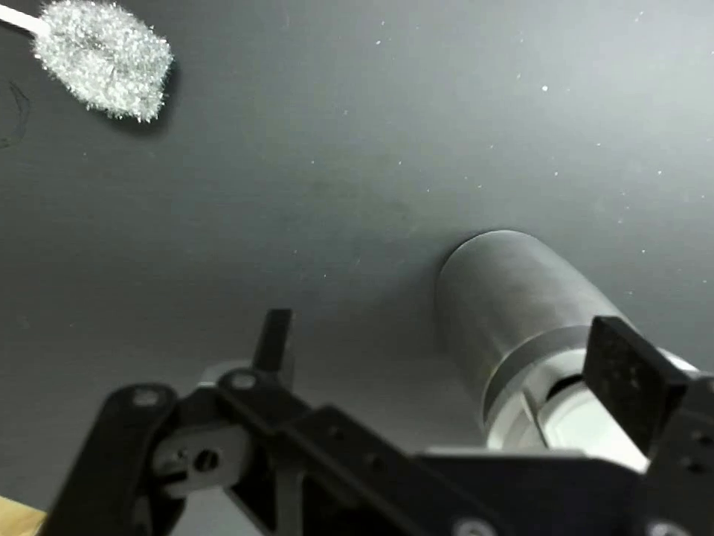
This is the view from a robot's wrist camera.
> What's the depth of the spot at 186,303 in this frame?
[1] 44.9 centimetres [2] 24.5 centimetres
1
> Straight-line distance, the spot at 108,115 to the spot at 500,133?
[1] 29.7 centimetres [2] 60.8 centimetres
1
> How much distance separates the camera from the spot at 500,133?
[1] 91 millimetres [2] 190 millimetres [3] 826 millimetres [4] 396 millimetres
4
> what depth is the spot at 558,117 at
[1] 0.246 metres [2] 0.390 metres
2
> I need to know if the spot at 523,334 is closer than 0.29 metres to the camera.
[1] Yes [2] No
1
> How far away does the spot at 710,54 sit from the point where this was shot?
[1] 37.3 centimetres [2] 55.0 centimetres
1
